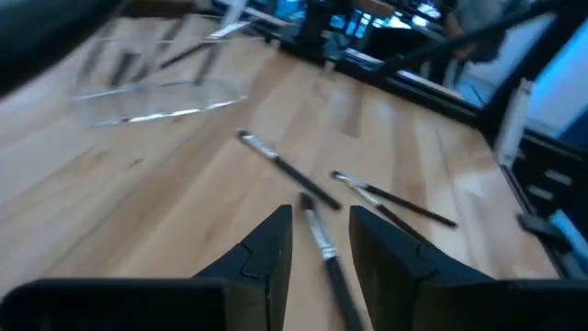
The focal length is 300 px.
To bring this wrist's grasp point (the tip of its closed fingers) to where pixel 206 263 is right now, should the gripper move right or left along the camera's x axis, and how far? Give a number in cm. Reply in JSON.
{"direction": "left", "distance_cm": 7.2}

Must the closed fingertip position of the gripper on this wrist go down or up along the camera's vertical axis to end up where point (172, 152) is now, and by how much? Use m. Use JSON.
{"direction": "up", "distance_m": 0.035}

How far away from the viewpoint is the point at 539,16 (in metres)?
0.46

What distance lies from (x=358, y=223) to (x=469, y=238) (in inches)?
10.82

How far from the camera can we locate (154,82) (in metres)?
0.35

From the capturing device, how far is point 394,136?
1.432 ft

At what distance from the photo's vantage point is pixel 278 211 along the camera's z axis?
99 millimetres

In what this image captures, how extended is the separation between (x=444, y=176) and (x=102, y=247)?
0.38 m

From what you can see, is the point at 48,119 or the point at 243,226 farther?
the point at 48,119

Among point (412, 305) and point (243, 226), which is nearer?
point (412, 305)

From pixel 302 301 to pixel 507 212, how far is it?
311 mm

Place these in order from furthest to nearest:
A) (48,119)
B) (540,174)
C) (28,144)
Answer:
(540,174) → (48,119) → (28,144)

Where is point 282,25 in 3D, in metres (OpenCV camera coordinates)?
(-0.028, -0.294, 0.606)

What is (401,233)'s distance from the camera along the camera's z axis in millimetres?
82

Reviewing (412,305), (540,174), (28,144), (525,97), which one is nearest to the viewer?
(412,305)

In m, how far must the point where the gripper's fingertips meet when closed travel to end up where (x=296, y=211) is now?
0.16

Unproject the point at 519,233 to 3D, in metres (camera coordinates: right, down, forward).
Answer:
(0.260, 0.076, 0.343)

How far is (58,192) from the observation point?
0.21 metres

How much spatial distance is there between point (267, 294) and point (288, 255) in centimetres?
3.1

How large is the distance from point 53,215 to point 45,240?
0.72 inches

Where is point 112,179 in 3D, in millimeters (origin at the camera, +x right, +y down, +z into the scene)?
(-144, 8, 231)

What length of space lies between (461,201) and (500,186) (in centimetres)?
10.9

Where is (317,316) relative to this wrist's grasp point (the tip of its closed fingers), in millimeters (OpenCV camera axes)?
(4, 82, 93)

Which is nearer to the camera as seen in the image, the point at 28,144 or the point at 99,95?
the point at 28,144

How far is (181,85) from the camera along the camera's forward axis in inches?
14.36

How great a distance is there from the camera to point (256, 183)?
27.7cm

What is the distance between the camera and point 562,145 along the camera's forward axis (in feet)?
1.83
